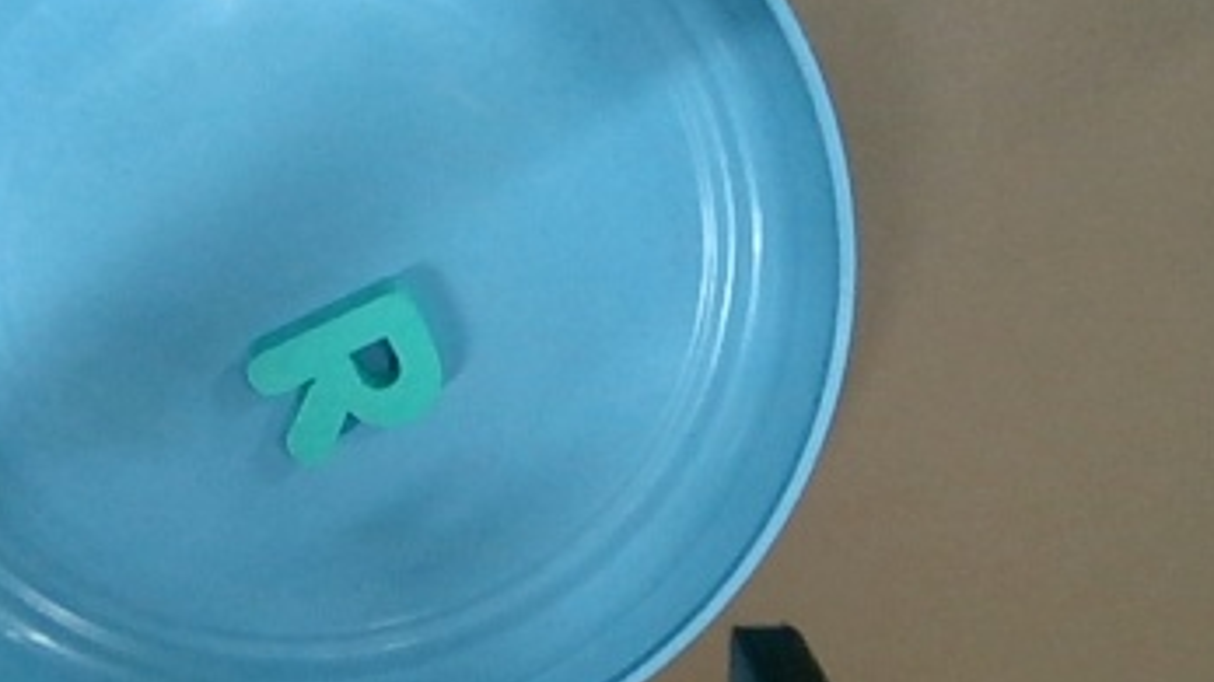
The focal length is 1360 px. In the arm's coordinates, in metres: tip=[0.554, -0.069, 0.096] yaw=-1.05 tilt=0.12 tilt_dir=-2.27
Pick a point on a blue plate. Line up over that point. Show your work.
Blue plate: pixel (281, 274)
Where the gripper would land: (340, 369)
Gap right in the image ≈ -0.010 m
Gap up in the image ≈ 0.016 m
Image right, in the arm's axes = (cos(yaw), sin(yaw)) = (cos(-1.05), sin(-1.05)) = (0.498, -0.867)
Image up, in the arm's axes = (-sin(yaw), cos(yaw)) = (0.867, 0.498)
Move = gap right × image right + gap up × image up = -0.010 × (0.498, -0.867) + 0.016 × (0.867, 0.498) = (0.009, 0.017) m
New position = tip + move = (0.554, -0.069) + (0.009, 0.017) = (0.563, -0.052) m
Distance to move = √(0.009² + 0.017²) = 0.019 m
Already lined up (within 0.02 m)? 0.019 < 0.02, so yes
